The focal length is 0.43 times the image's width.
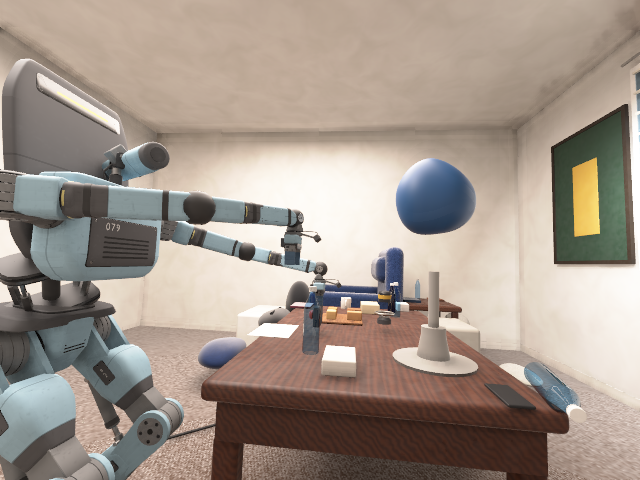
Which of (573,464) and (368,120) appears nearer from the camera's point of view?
(573,464)

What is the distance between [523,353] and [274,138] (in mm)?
4628

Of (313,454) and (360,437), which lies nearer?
(360,437)

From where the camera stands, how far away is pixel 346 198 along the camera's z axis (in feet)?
14.28

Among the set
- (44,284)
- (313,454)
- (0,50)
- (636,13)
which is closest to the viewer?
(44,284)

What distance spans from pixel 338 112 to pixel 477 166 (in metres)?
2.15

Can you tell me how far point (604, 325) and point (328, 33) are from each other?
3.63 metres

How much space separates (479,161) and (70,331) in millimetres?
4725

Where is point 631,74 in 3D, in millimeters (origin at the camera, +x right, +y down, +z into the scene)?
(2611, -1387, 2432)

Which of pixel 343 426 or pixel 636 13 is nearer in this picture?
pixel 343 426

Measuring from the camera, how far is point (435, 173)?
1030 millimetres

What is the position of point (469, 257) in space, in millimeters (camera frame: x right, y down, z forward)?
(2112, 247, 4098)

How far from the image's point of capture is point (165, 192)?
0.79 metres

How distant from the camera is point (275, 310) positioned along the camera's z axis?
11.252 feet

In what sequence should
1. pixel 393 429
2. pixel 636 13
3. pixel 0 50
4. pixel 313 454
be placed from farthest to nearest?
pixel 0 50
pixel 636 13
pixel 313 454
pixel 393 429

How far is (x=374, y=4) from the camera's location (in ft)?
7.42

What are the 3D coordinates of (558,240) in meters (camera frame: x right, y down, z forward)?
(2.667, 0.006, 3.245)

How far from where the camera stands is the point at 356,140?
14.466 feet

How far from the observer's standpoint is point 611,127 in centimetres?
261.8

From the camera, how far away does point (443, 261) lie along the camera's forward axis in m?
4.13

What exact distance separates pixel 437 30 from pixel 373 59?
0.61m

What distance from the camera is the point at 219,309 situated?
14.485 ft

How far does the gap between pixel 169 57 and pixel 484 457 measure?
150.19 inches
